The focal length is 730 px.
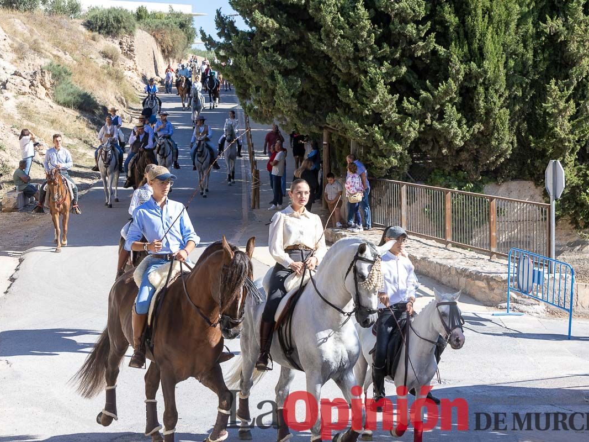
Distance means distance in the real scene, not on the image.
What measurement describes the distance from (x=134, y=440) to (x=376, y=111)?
12.1 meters

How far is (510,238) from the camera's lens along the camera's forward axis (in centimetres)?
1597

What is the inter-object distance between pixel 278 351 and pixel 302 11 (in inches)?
506

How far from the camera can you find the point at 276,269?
320 inches

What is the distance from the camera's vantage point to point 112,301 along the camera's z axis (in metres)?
8.14

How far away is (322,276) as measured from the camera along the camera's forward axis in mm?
7177

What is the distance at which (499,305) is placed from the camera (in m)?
14.3

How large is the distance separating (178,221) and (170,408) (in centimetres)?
199

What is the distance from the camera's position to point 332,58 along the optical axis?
18266mm

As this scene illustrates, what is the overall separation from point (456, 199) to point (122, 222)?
9727 millimetres

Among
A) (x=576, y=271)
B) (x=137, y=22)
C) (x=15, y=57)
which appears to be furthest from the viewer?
(x=137, y=22)

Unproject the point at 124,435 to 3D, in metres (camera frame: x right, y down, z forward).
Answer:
(-1.84, 2.32, 7.92)

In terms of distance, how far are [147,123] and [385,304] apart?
59.8 feet

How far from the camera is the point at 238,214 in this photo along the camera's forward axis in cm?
2218

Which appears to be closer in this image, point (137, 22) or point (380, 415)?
point (380, 415)

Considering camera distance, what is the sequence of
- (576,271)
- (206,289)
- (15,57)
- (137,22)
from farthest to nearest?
(137,22), (15,57), (576,271), (206,289)

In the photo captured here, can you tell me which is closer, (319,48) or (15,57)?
(319,48)

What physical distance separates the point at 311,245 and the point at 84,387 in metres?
3.13

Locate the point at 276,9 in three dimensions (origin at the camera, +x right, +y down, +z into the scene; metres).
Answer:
(-0.46, -5.33, 18.48)

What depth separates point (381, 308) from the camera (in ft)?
25.5

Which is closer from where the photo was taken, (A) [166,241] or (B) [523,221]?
(A) [166,241]

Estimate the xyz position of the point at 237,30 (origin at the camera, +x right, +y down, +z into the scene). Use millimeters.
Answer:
(-1504, -5031, 19418)

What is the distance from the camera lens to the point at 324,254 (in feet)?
25.4
